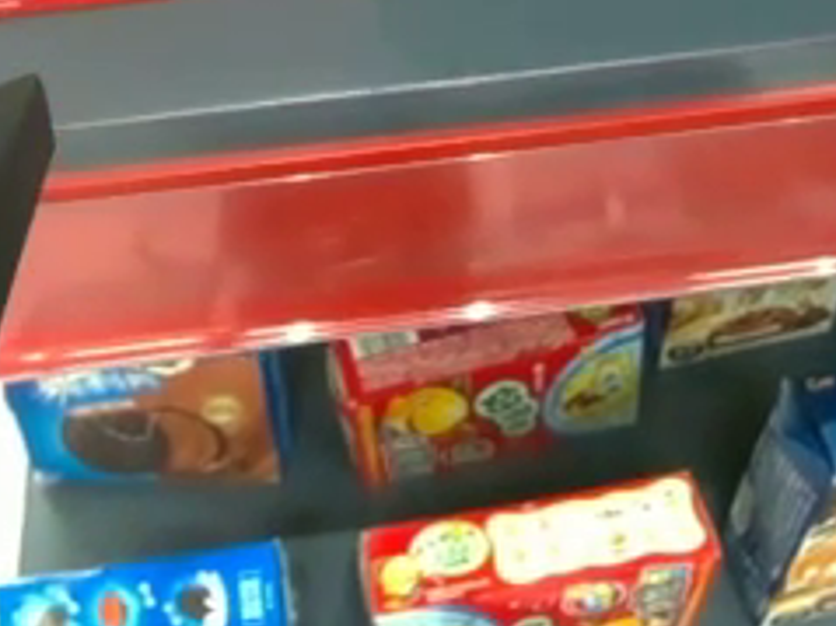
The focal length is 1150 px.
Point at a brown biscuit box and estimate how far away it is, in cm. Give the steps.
Pixel: (176, 421)
Endpoints: (19, 417), (285, 417)
Apparent size = 285 - 19 = 266 px
Physical size ≈ 11.9 cm
Distance = focal length * physical size / apparent size = 1150 * 11.9 / 266 = 51.4 cm
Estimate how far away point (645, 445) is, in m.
0.539
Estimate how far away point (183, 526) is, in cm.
52.9
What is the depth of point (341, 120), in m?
0.199
